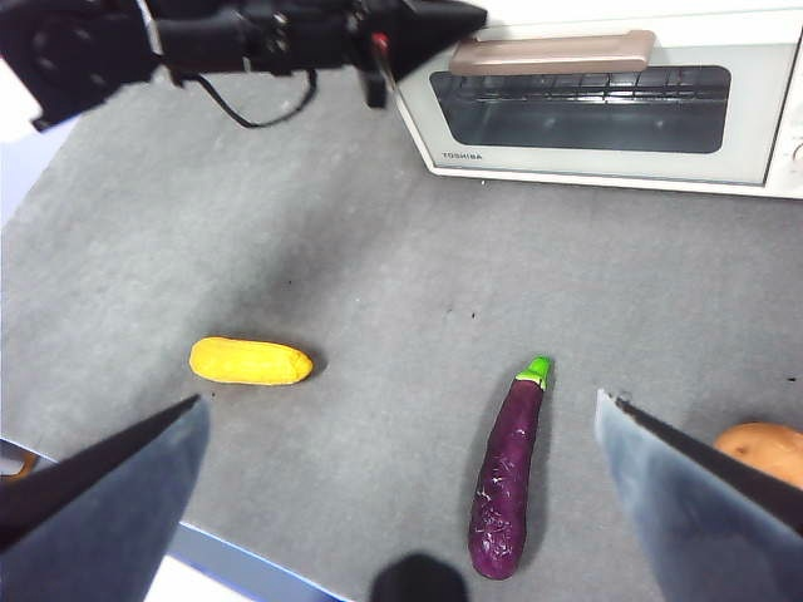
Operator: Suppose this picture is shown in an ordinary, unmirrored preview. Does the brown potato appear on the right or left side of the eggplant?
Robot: Right.
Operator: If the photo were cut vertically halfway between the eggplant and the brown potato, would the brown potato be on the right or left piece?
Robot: Right.
